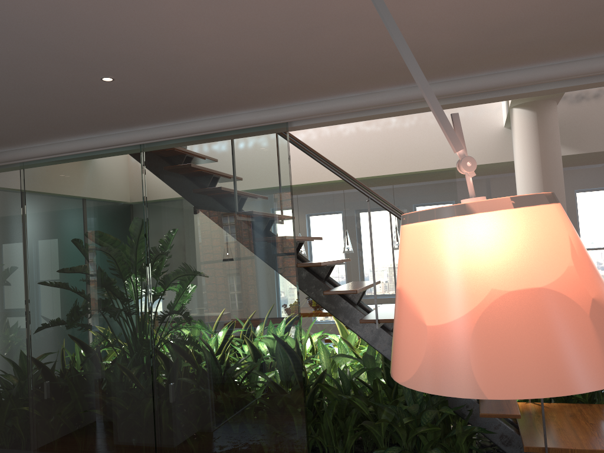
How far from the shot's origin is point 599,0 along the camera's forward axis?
1.74 metres

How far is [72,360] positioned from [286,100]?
206 centimetres

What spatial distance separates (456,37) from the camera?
6.47ft

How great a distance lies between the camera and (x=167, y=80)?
223 centimetres

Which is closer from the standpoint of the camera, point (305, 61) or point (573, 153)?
point (305, 61)

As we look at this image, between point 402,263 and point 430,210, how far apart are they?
96mm

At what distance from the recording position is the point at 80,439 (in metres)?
3.17

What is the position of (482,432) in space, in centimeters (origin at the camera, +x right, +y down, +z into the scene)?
(95, 108, 274)

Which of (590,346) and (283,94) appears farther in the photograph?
(283,94)

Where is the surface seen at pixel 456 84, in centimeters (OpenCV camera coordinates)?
(72, -67, 245)

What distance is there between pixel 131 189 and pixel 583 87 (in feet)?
8.08

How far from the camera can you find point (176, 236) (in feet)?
9.86

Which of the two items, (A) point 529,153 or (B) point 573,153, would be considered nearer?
(A) point 529,153

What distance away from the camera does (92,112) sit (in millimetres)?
2630

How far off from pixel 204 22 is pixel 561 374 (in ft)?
4.98

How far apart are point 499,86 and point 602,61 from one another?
421 mm

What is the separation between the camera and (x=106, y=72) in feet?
6.88

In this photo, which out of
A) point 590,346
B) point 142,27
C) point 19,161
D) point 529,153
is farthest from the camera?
point 529,153

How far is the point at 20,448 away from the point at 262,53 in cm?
299

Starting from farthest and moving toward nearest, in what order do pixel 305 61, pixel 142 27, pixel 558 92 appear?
pixel 558 92
pixel 305 61
pixel 142 27

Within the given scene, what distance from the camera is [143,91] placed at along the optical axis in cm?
236

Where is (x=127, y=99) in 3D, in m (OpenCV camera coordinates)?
(-0.82, -0.59, 2.46)

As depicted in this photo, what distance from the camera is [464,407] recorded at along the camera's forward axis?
2.97 meters
